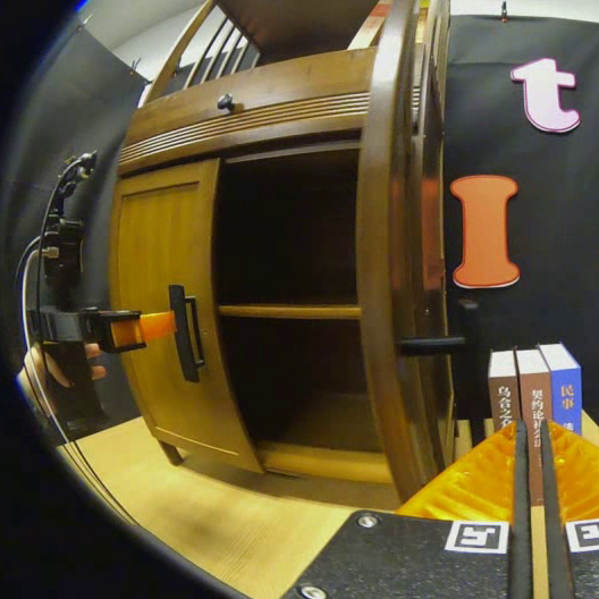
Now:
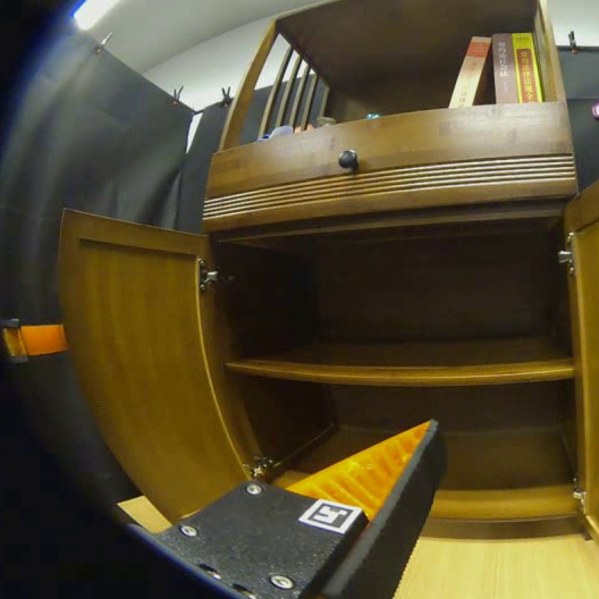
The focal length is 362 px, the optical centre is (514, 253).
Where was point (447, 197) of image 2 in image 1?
[291, 131]
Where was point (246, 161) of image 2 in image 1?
[156, 112]
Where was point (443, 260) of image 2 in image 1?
[335, 214]
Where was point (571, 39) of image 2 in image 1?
[503, 9]
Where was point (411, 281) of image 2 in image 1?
[304, 235]
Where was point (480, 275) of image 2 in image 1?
hidden
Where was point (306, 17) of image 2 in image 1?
out of view
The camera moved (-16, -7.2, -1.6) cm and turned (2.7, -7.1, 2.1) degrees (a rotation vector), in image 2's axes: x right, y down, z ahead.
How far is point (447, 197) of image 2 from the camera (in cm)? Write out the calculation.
In image 1: (291, 131)
Lens distortion: too large to triangulate
Depth ≈ 44.9 cm
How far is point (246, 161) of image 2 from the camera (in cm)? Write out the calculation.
In image 1: (156, 112)
Lens distortion: too large to triangulate
Depth ≈ 42.6 cm
